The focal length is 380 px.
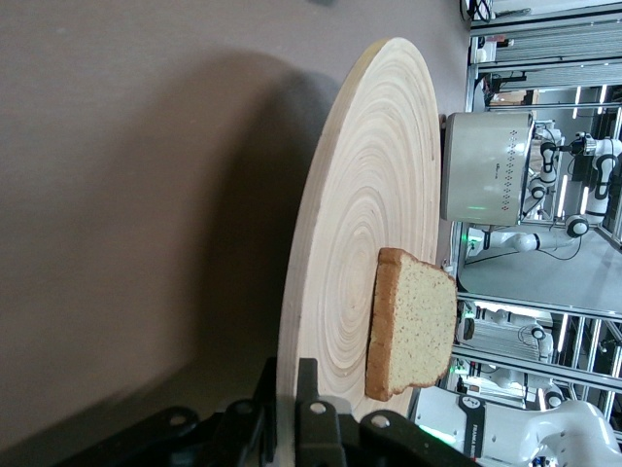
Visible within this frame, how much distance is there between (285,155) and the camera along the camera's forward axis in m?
0.213

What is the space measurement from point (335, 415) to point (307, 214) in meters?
0.065

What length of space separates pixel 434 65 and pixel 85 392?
721 millimetres

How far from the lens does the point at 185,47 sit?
5.55 inches

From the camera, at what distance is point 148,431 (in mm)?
105

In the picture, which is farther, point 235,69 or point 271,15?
point 271,15

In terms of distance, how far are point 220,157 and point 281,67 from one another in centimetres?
7.2

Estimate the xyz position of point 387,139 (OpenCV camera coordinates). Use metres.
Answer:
(0.046, -0.062, 0.238)

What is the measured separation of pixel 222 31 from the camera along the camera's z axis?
6.22 inches

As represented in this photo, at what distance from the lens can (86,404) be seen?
0.386 feet

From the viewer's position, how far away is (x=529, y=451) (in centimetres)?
74.7

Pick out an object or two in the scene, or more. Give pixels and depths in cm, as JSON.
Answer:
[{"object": "bread", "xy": [413, 335], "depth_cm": 30.4}, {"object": "plate", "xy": [359, 244], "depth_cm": 24.1}]

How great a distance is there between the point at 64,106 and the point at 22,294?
52 millimetres

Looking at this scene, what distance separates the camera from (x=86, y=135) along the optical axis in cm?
11.0

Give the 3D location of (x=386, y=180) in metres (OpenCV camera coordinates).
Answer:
(0.049, -0.039, 0.256)

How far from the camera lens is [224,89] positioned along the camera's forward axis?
163mm

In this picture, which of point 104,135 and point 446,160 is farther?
point 446,160
